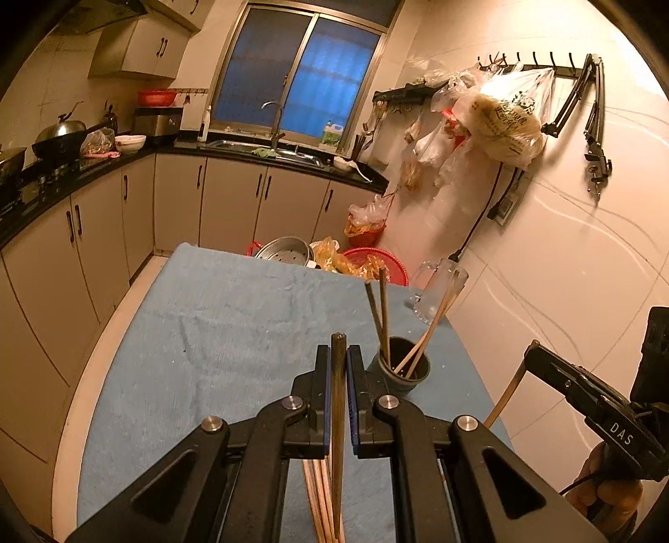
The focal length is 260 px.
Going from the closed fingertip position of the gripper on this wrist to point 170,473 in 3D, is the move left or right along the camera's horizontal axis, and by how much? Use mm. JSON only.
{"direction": "left", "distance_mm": 45}

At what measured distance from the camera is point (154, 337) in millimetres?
322

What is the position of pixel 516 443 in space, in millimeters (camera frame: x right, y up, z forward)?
(447, -385, 422)

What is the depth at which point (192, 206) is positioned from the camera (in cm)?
134.0

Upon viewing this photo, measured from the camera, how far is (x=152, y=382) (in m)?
0.268

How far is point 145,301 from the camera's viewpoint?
1.192 feet

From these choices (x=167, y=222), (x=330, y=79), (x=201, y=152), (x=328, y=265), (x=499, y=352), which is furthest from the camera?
(x=330, y=79)

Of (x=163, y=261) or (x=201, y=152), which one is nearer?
(x=201, y=152)

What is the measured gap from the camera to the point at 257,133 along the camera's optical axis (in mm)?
1640

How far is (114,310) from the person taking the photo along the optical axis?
101.7 centimetres

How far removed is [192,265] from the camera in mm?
484

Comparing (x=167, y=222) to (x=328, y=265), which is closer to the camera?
(x=328, y=265)

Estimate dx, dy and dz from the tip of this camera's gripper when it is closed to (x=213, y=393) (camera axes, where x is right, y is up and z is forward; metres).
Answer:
(-0.163, -0.109, 0.167)

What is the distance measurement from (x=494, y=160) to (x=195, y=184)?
4.827ft

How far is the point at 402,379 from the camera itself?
0.305m

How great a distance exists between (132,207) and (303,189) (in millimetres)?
994

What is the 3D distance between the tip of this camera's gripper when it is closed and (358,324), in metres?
0.390

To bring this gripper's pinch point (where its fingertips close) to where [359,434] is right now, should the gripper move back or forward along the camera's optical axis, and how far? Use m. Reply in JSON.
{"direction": "back", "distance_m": 0.062}

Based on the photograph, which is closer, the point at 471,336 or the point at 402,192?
the point at 471,336

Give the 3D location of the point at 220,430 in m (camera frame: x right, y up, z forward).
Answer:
(-0.035, -0.044, 0.065)

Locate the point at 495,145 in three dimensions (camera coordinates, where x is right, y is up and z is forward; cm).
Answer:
(41.7, 36.7, 49.2)

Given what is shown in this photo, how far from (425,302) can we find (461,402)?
253 mm

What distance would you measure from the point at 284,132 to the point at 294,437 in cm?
206.4

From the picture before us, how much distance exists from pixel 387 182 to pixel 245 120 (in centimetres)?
121.4

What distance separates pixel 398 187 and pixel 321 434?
1395 mm

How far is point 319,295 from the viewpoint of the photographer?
21.67 inches

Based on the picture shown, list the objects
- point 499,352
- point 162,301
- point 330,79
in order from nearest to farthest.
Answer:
point 162,301 < point 499,352 < point 330,79
